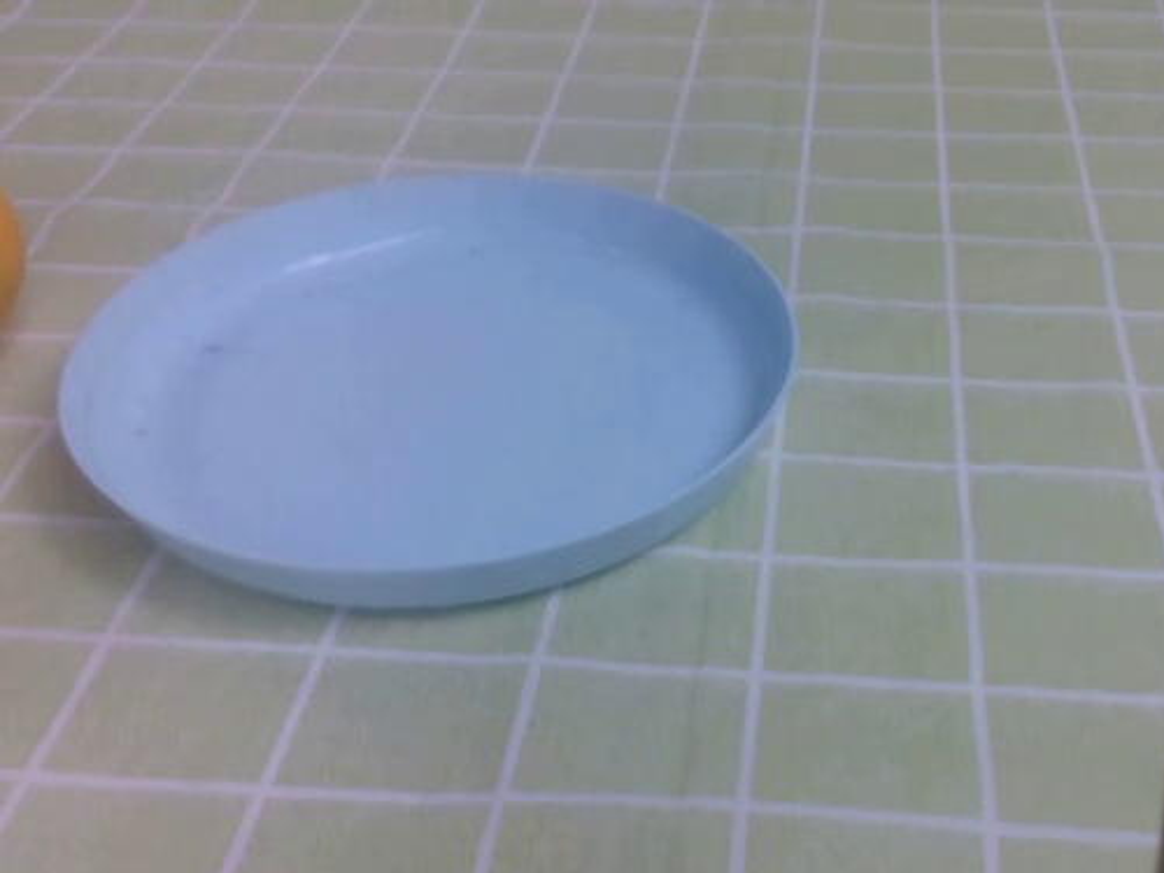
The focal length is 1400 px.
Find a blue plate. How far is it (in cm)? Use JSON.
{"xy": [701, 445], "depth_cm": 35.6}
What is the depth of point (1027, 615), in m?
0.321
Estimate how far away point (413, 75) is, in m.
0.523
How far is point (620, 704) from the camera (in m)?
0.298
